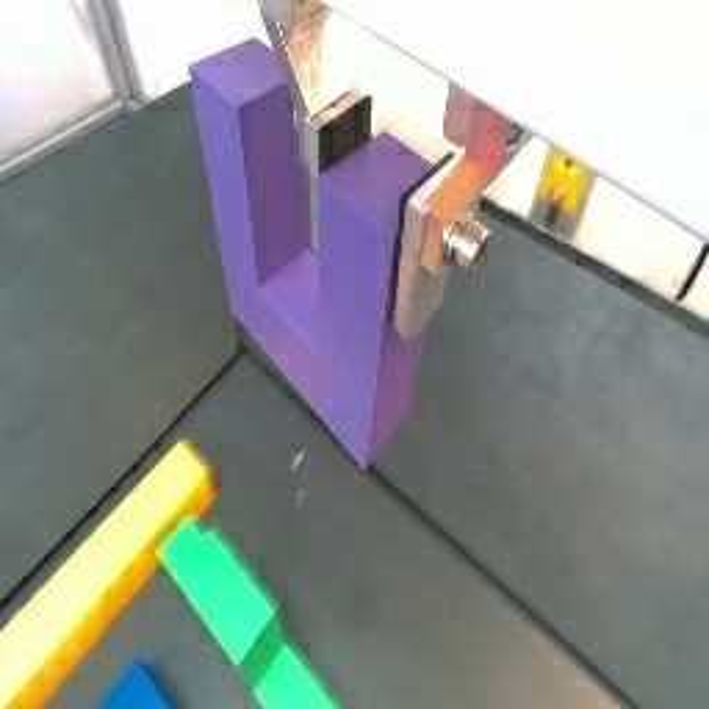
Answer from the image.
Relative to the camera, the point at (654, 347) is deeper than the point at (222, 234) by ten centimetres.
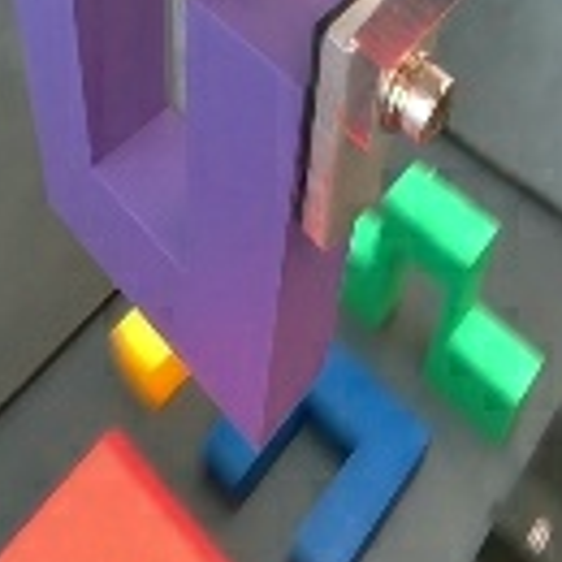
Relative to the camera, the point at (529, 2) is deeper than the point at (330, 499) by sixteen centimetres.
